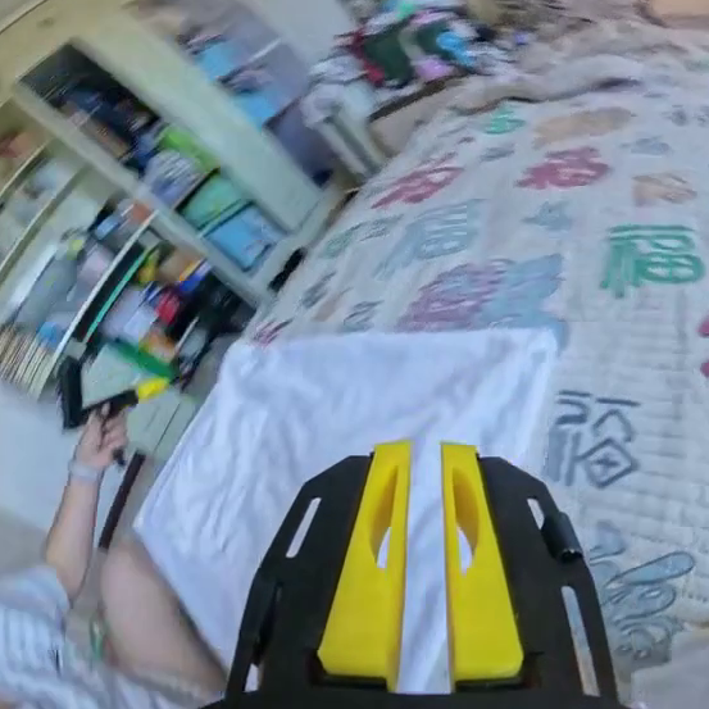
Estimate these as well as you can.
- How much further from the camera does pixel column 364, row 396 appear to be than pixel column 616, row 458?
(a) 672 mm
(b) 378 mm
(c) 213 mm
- c
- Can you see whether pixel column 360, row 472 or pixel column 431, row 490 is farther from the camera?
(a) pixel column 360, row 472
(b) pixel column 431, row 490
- b
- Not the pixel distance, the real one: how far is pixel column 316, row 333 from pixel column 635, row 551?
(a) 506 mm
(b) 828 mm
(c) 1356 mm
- a
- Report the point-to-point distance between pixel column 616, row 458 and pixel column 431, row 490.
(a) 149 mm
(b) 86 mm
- a
